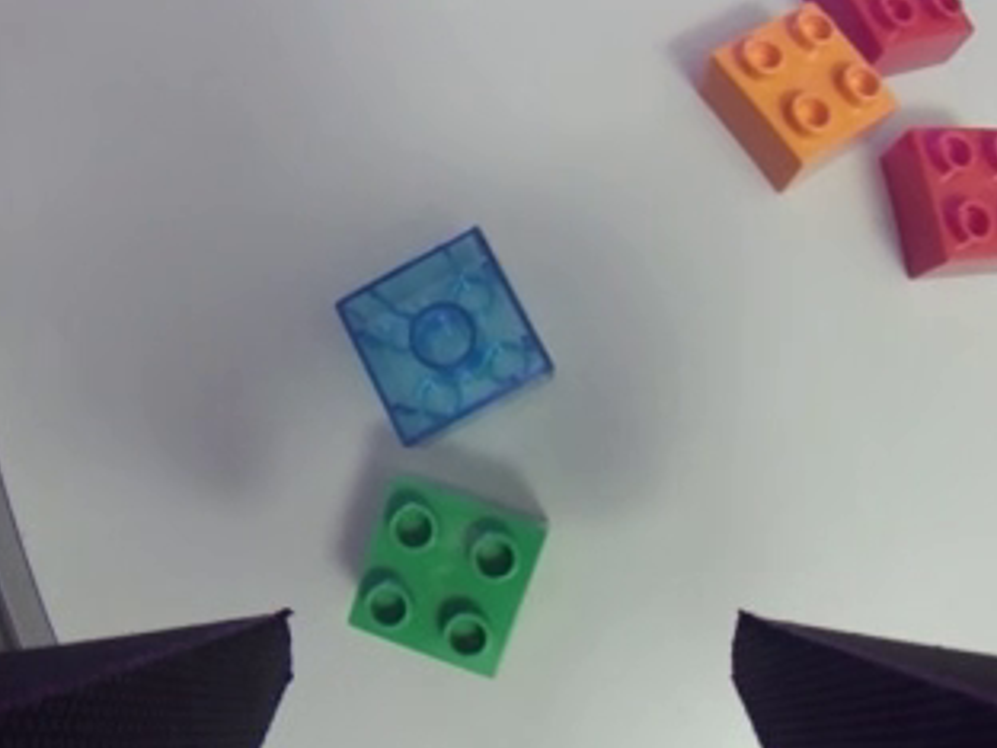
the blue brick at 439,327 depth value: 136mm
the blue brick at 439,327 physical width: 31mm
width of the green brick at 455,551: 31mm
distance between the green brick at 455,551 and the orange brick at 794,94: 118mm
